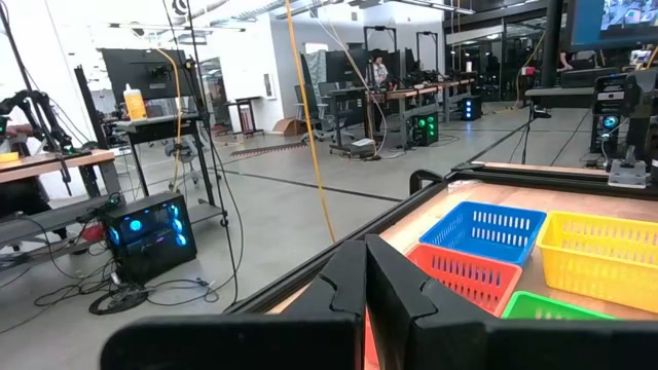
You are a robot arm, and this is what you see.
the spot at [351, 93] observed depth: 15 ft
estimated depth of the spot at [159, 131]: 8 ft
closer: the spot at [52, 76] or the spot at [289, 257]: the spot at [289, 257]
